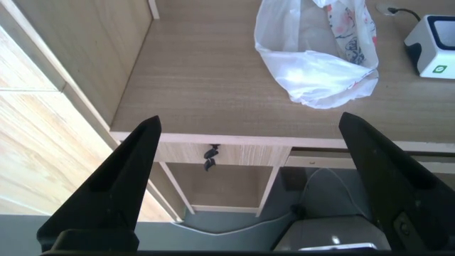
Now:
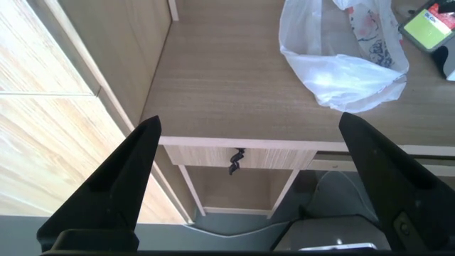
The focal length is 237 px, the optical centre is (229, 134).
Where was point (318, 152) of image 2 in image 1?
[293, 148]
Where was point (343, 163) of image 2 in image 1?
[320, 160]
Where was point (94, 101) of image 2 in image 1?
[60, 97]
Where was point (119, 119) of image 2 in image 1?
[90, 115]
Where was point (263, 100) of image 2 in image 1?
[237, 97]
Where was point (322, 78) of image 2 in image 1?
[293, 74]
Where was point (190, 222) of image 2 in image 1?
[179, 220]
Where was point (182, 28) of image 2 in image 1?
[162, 26]
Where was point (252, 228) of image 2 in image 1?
[240, 226]
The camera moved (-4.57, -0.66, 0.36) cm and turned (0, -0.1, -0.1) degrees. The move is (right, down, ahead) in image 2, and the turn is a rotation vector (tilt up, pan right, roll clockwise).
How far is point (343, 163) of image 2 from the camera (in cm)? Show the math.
Same point in image 1: (320, 160)
Lens distortion: small
Without the rotation = (320, 160) rotated by (0, 0.1, 0.1) degrees = (320, 160)
Parallax in x = 320 - 343 = -23 px
Pixels from centre = 320 - 229 = 91 px
Depth = (focal length · move right - pixels from centre · move ahead) / parallax = (237 · (-4.57) - 91 · 0.36) / (-23) = (-1083.09 - 32.76) / (-23) = -1115.85 / (-23) = 48.5 cm
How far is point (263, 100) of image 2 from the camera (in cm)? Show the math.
Same point in image 1: (237, 97)
Lens distortion: small
Without the rotation = (237, 97) rotated by (0, 0.1, 0.1) degrees = (237, 97)
Parallax in x = 237 - 263 = -26 px
Pixels from centre = 237 - 229 = 8 px
Depth = (focal length · move right - pixels from centre · move ahead) / parallax = (237 · (-4.57) - 8 · 0.36) / (-26) = (-1083.09 - 2.88) / (-26) = -1085.97 / (-26) = 41.8 cm
